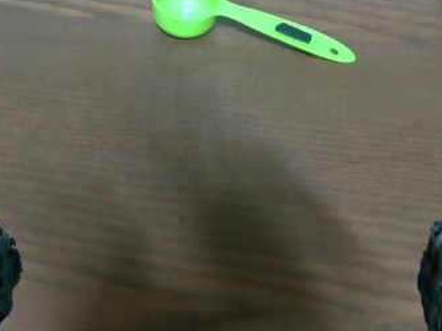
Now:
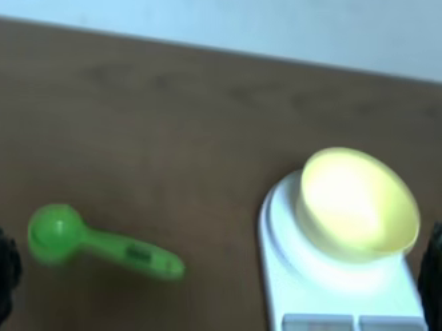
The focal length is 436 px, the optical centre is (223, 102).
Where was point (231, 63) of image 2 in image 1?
out of view
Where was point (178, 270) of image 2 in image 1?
[346, 58]
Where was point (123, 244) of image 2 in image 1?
[272, 22]
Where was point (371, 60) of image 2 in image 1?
out of view
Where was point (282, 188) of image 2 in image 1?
out of view
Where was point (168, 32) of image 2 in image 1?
out of view
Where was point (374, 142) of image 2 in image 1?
out of view
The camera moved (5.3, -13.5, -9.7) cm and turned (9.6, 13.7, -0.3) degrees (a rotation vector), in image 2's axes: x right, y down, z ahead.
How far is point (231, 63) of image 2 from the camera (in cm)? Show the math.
In image 1: out of view, so can't triangulate
Depth ~ 67.0 cm
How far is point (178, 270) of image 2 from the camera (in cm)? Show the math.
In image 1: (346, 58)
Lens distortion: small
Without the rotation = (346, 58) rotated by (-9.6, -13.7, 0.3) degrees = (238, 132)
Disparity in y = 132 - 270 = -138 px
Pixels from centre = 132 - 102 = 30 px
Depth = (focal length * move down - pixels from centre * move ahead) / disparity = (436 * (-13.5) - 30 * (-9.7)) / (-138) = (-5886 - (-291)) / (-138) = -5595 / (-138) = 40.5 cm
